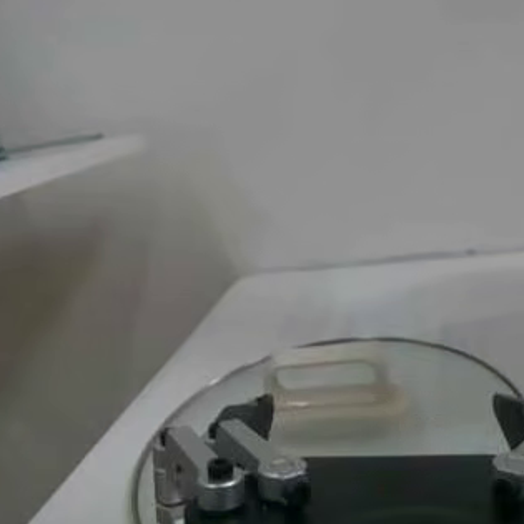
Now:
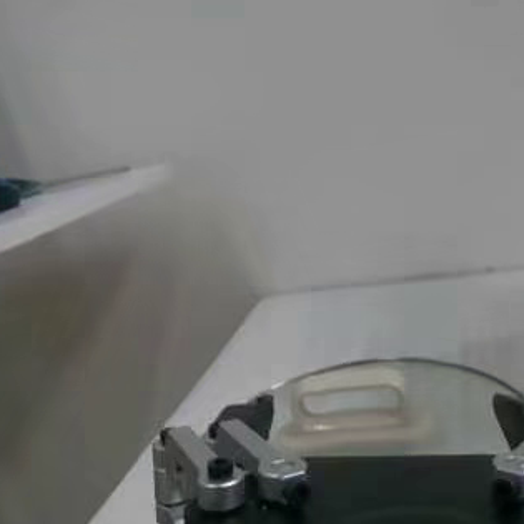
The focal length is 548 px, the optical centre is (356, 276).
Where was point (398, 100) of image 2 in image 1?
[383, 75]
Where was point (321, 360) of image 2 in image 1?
[298, 338]
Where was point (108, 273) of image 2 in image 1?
[81, 248]
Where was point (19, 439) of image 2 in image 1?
out of view
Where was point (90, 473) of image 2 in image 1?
[61, 453]
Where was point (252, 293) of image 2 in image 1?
[229, 270]
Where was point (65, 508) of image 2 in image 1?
[35, 488]
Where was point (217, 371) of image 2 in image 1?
[190, 348]
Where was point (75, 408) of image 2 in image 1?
[46, 386]
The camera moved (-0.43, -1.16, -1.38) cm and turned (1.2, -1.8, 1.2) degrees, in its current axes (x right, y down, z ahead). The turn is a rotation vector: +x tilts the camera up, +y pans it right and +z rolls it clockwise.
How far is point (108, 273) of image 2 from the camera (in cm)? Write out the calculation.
Match in image 1: (81, 248)
Lens distortion: small
With the camera's turn undone = (81, 248) rotated by (-1.2, 1.8, -1.2) degrees = (102, 265)
Disparity in y = 265 - 273 = -8 px, too small to triangulate
Estimated depth ≈ 80.6 cm
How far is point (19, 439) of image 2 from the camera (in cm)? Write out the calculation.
Match in image 1: out of view, so can't triangulate
Estimated depth ≈ 93.4 cm
